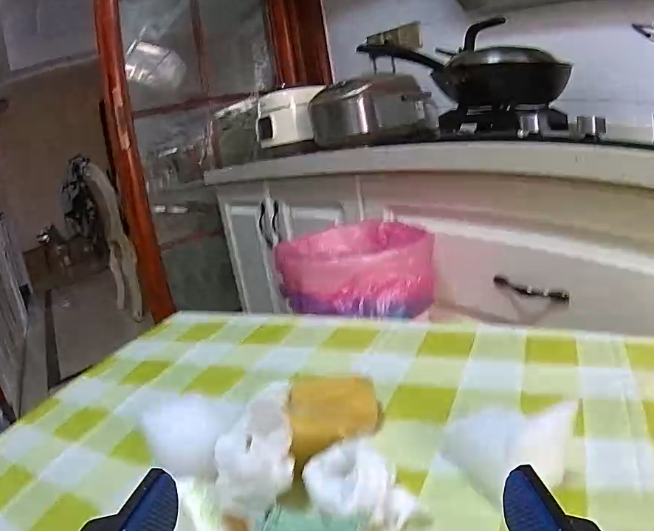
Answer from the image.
[INFO] the spot at (150,500) depth from viewpoint (millimeters): 92
[INFO] Euclidean the spot at (66,455)–the spot at (15,398) (millimeters): 1869
[INFO] distance camera to the spot at (345,453) (millimeters): 257
[INFO] viewer distance to the spot at (538,26) (millimeters): 999
[INFO] the spot at (15,398) depth (millimeters): 1723
